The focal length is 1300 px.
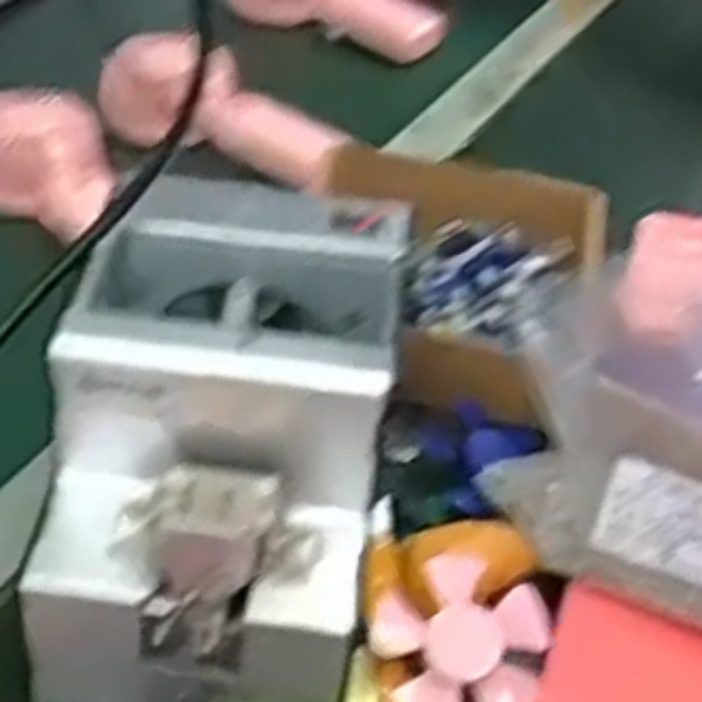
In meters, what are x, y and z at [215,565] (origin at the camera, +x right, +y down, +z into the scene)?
(-0.049, 0.077, 0.461)

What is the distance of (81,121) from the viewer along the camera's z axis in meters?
0.80

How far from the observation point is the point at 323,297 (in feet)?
1.74

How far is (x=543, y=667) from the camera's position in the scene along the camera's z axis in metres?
0.54

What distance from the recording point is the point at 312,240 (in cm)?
52.5

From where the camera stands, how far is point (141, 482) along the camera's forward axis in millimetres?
493

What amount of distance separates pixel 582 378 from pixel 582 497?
0.171 feet

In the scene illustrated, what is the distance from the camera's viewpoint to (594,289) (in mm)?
662

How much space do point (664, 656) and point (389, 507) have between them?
136 millimetres

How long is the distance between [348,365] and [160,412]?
7.3 centimetres

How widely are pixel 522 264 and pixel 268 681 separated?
33.4cm

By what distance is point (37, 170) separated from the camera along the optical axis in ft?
2.55

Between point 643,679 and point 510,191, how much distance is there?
31.5 centimetres

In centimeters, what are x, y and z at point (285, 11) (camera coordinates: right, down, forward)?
(-5.1, -25.1, 100.5)

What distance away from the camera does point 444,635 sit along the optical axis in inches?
21.05

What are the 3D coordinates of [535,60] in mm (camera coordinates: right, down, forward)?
(129, -205, 978)

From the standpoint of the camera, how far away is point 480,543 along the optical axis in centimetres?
56.6

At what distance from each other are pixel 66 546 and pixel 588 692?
0.22 m
